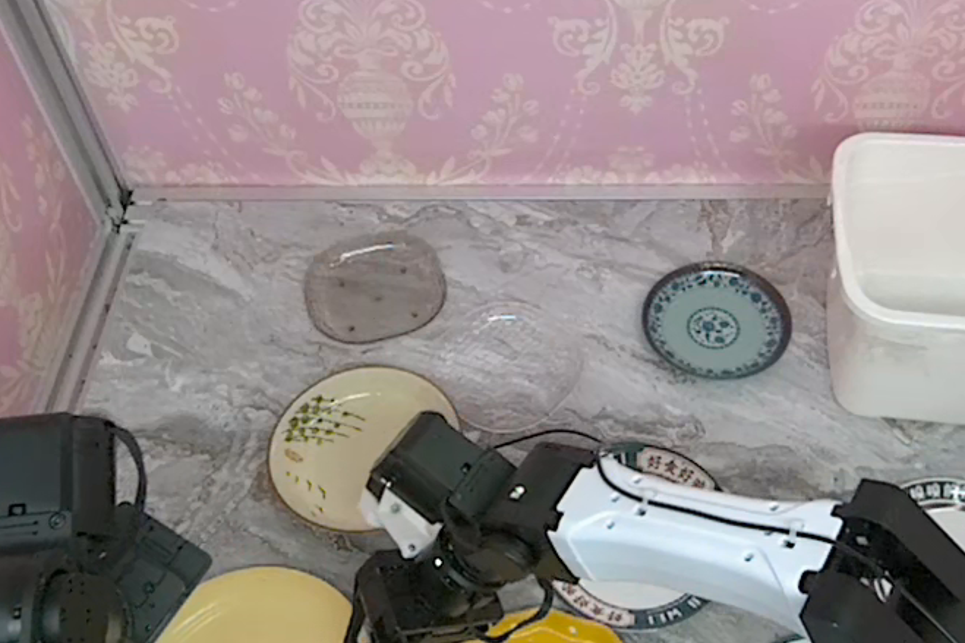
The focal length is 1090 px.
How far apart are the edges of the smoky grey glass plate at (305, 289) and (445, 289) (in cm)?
14.6
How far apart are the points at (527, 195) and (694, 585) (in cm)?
70.5
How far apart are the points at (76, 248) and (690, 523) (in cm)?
89.4
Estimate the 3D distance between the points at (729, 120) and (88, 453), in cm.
82.3
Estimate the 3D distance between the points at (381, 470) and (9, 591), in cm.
32.2
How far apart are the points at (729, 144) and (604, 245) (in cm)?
18.6
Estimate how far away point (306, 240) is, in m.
1.195
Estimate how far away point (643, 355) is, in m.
1.094
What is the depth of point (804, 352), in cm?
109.6
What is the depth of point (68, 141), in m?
1.179
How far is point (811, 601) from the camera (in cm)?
54.3
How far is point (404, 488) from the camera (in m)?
0.745
